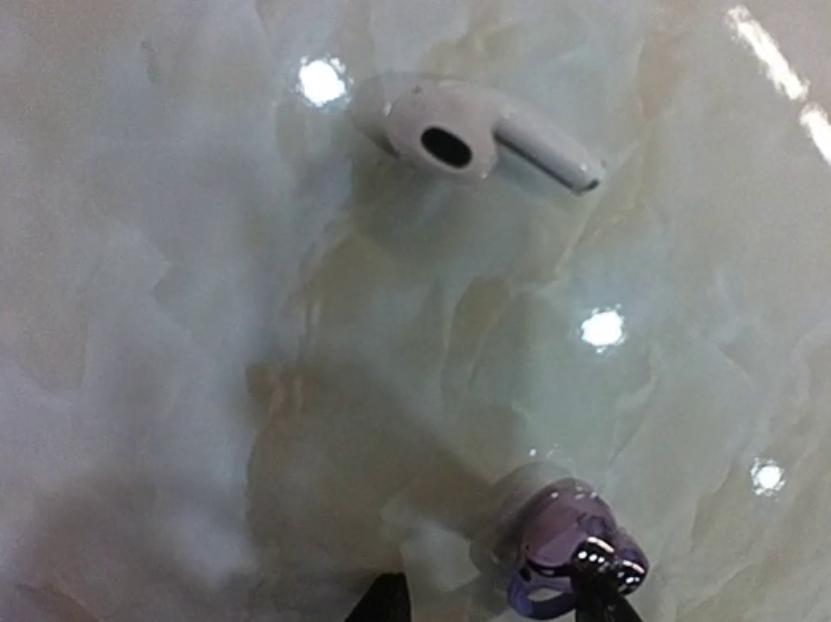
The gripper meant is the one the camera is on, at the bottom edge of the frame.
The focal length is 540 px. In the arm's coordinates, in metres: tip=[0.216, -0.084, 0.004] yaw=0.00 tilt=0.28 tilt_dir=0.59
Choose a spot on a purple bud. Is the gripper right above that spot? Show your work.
Purple bud: pixel (563, 549)
Spot straight below the gripper: (486, 579)
Error right in the image ≈ 0.012 m
Error up in the image ≈ 0.014 m
Image right, in the arm's axes = (cos(yaw), sin(yaw)) = (cos(0.00), sin(0.00)) = (1.000, 0.000)
Image up, in the arm's axes = (-sin(yaw), cos(yaw)) = (0.000, 1.000)
Move = error right × image right + error up × image up = 0.012 × (1.000, 0.000) + 0.014 × (0.000, 1.000) = (0.012, 0.014) m
Target = tip + move = (0.216, -0.084) + (0.012, 0.014) = (0.228, -0.070) m
Length of the move = √(0.012² + 0.014²) = 0.018 m
Lined up (within 0.02 m)? 0.018 < 0.02, so yes
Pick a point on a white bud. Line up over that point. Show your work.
White bud: pixel (480, 133)
Spot straight below the gripper: (486, 579)
Error right in the image ≈ -0.003 m
Error up in the image ≈ 0.080 m
Image right, in the arm's axes = (cos(yaw), sin(yaw)) = (cos(0.00), sin(0.00)) = (1.000, 0.000)
Image up, in the arm's axes = (-sin(yaw), cos(yaw)) = (0.000, 1.000)
Move = error right × image right + error up × image up = -0.003 × (1.000, 0.000) + 0.080 × (0.000, 1.000) = (-0.003, 0.080) m
Target = tip + move = (0.216, -0.084) + (-0.003, 0.080) = (0.213, -0.004) m
Length of the move = √((-0.003)² + 0.080²) = 0.080 m
Lined up already (within 0.02 m)? 0.080 ≥ 0.02, so no
